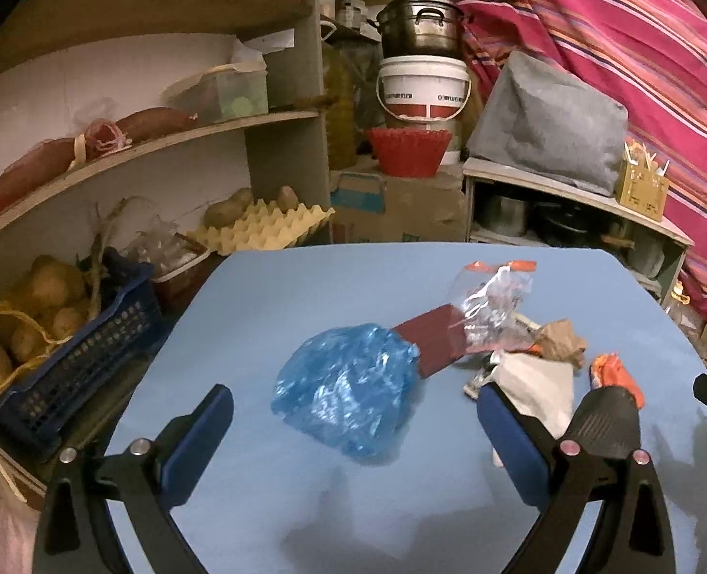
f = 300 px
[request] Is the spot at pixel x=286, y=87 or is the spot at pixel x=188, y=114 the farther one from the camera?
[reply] spot at pixel x=286, y=87
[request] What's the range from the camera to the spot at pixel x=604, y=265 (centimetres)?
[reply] 38.7
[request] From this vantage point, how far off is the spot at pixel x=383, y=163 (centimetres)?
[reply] 73.7
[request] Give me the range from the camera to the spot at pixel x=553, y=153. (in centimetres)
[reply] 63.7
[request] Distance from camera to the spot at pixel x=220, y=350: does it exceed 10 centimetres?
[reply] yes
